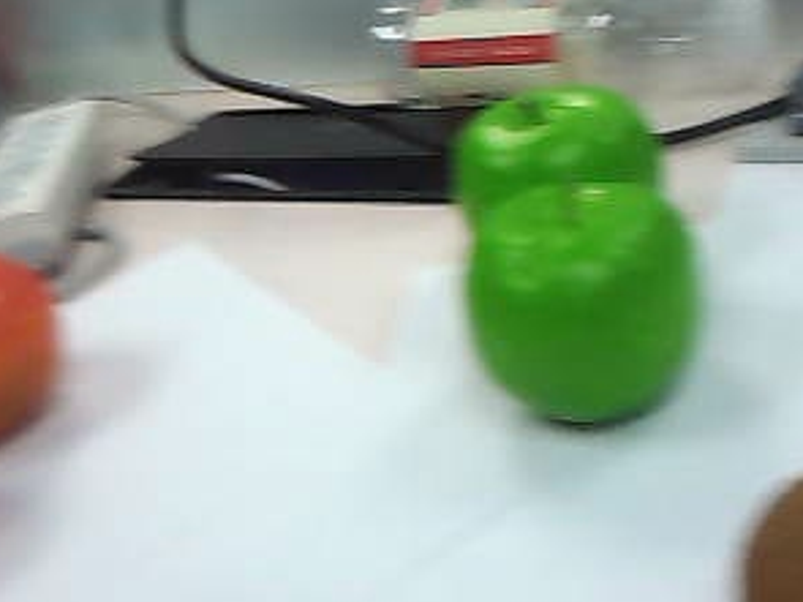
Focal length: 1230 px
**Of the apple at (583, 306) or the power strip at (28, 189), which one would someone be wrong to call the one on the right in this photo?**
the power strip

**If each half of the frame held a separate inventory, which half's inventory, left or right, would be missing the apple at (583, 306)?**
left

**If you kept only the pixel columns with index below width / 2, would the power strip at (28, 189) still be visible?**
yes

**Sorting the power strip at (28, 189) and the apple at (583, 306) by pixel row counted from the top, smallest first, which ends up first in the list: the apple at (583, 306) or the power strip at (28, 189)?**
the power strip

